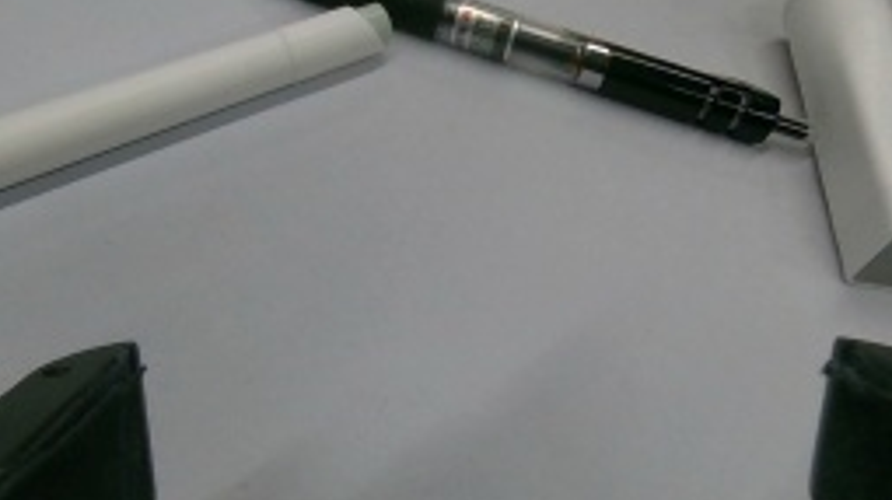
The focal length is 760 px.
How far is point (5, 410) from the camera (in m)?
0.075
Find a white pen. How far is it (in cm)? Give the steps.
Pixel: (29, 138)
Opposite edges: (14, 114), (34, 174)
Apparent span = √((34 − 14)² + (174 − 114)²) = 63 px
Real span ≈ 1.2 cm
Depth = focal length × real span ÷ apparent span = 760 × 1.2 ÷ 63 = 14.5 cm
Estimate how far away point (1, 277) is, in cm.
14.3
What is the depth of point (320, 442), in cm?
13.4
